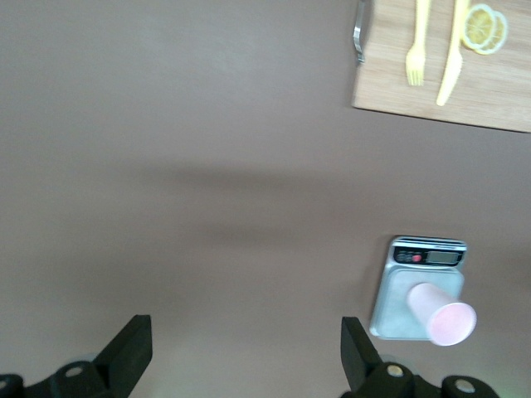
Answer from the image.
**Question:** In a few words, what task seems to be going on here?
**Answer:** Weighing a cup on a scale

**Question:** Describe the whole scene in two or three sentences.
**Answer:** A plain grey-brown surface is seen from above, with two black gripper fingers at the bottom edge. On the right, a pale pink cup sits on a small digital scale. At the top right is a wooden board with a metal handle, showing a pale yellow fork and knife and lemon slices.

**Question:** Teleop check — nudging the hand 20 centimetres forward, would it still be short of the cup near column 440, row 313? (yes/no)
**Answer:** Yes

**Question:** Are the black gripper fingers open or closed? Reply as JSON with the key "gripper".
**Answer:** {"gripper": "open"}

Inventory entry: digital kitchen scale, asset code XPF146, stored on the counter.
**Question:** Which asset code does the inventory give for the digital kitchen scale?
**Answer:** The asset code is XPF146.

